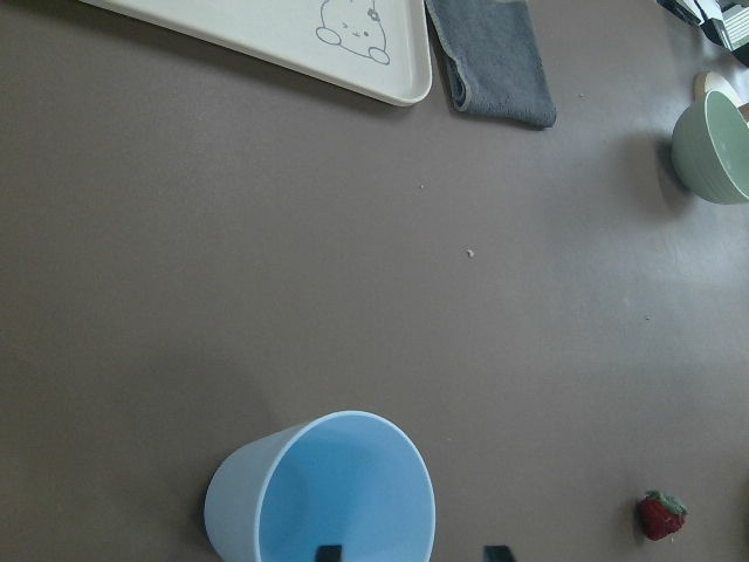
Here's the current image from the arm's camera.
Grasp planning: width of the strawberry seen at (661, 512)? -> approximately 32 mm
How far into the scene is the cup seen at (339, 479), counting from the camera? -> approximately 258 mm
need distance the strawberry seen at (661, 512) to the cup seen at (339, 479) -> approximately 284 mm
